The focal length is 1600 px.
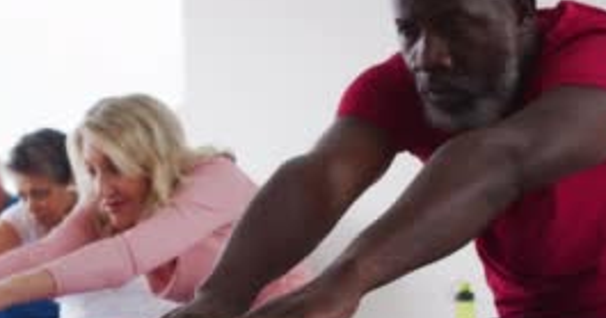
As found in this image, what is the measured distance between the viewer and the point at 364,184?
2.14 m

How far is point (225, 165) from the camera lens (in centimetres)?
338

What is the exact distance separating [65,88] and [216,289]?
20.5ft

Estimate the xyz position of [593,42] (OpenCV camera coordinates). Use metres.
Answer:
(0.36, -0.14, 1.98)

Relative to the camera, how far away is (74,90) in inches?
315

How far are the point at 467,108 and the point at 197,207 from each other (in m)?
1.35

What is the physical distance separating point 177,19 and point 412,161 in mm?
1632

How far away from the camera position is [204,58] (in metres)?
7.45

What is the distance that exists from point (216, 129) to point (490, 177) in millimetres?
5715

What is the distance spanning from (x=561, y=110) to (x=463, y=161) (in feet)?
0.58

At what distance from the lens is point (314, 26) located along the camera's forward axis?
23.1 feet

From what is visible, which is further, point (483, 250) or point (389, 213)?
point (483, 250)

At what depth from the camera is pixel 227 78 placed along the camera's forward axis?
735 centimetres

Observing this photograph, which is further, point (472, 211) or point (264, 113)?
point (264, 113)

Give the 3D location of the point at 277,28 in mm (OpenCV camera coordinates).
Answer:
(-113, -583, 7173)

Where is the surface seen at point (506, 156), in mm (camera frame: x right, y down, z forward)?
(218, -2, 1717)

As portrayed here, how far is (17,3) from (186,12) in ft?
3.89

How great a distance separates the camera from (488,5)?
1.92m

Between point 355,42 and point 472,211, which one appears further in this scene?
point 355,42

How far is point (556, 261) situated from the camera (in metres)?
2.13

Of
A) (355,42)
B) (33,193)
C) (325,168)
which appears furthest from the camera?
(355,42)

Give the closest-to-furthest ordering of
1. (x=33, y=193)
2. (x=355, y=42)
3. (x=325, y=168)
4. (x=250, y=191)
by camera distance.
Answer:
(x=325, y=168) < (x=250, y=191) < (x=33, y=193) < (x=355, y=42)

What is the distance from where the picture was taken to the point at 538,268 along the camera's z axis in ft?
7.11
